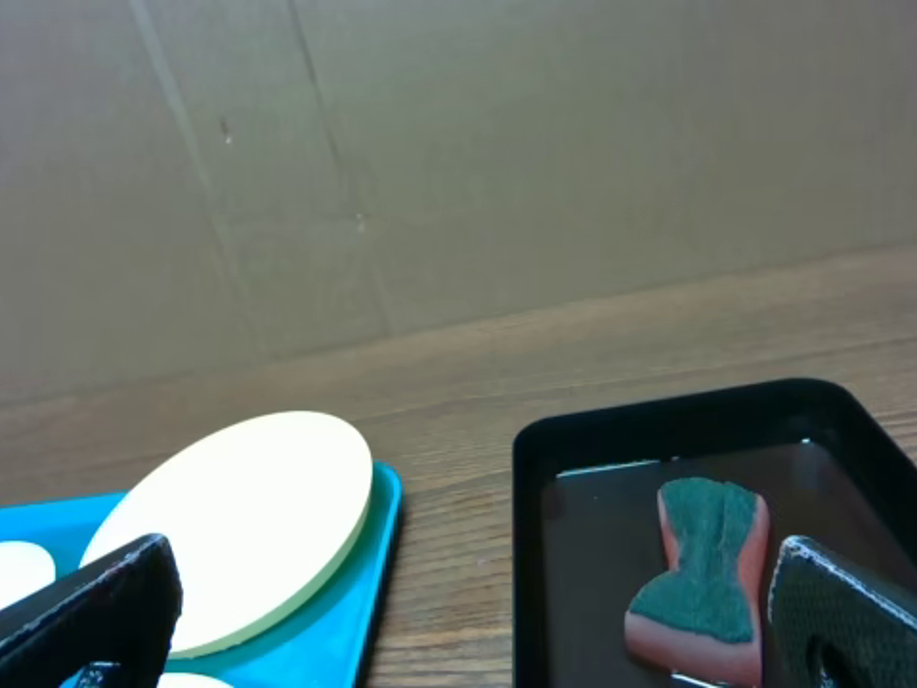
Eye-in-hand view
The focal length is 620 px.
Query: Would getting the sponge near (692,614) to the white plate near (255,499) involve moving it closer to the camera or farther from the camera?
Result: farther
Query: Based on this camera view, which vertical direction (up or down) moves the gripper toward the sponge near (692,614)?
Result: down
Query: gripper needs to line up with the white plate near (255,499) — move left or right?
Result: left
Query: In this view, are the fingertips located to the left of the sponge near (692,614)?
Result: yes
